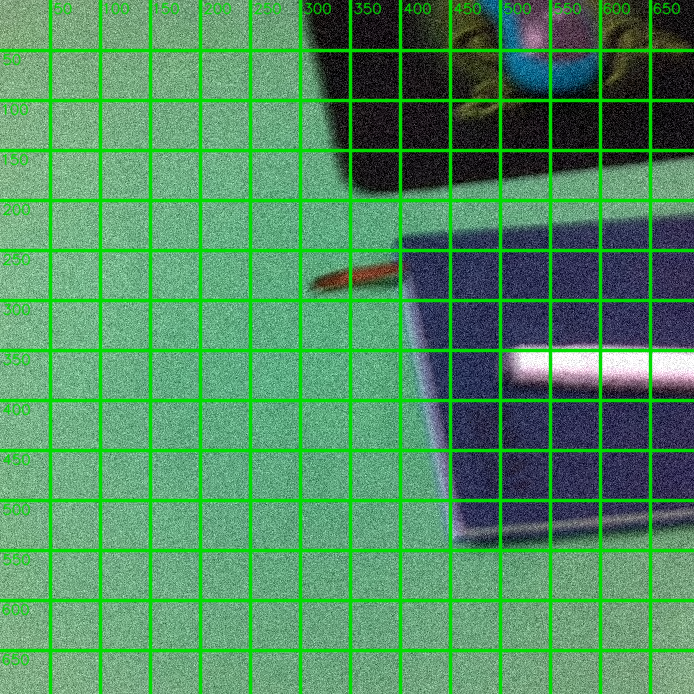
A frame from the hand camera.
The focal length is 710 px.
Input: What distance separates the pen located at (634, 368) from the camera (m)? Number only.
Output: 0.341
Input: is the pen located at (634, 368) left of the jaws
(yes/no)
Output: no
